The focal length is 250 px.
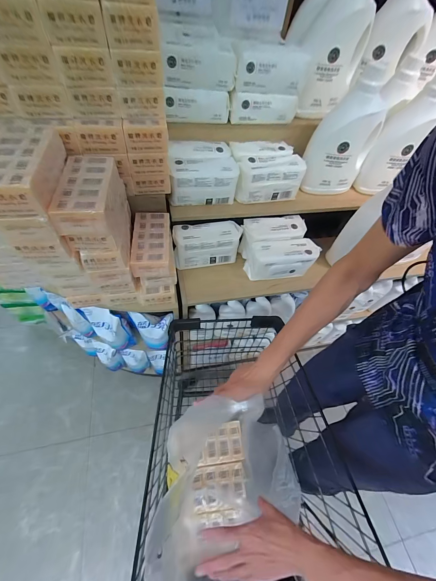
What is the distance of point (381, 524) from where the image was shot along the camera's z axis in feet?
3.435

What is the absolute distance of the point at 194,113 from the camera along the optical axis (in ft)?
2.176

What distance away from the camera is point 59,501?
987mm

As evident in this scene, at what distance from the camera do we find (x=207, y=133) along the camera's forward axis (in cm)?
71.4

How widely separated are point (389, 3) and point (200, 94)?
62.2 cm

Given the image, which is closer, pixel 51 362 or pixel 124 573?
pixel 124 573

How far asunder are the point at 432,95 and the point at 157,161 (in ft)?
2.439

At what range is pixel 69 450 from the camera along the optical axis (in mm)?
1072

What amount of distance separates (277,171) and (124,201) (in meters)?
0.417

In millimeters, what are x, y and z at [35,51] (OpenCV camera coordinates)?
(-299, -391, 414)

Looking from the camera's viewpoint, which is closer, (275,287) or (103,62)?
(103,62)

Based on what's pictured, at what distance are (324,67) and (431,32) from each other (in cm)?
39.8

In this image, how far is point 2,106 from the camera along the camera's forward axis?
462 millimetres

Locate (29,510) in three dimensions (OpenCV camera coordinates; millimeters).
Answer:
(-728, 851, 975)

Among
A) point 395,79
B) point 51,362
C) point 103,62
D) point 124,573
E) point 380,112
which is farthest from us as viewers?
point 51,362

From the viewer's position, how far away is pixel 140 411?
3.888 feet

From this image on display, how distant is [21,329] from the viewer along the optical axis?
1397mm

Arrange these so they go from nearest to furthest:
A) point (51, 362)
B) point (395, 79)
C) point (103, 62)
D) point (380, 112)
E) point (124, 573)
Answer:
point (103, 62) < point (380, 112) < point (395, 79) < point (124, 573) < point (51, 362)

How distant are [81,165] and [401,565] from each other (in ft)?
5.568

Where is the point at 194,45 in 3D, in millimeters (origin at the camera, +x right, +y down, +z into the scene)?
(-54, -563, 581)

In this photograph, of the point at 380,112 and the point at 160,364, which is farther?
the point at 160,364

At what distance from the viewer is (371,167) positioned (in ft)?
2.599

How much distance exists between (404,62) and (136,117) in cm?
80.4
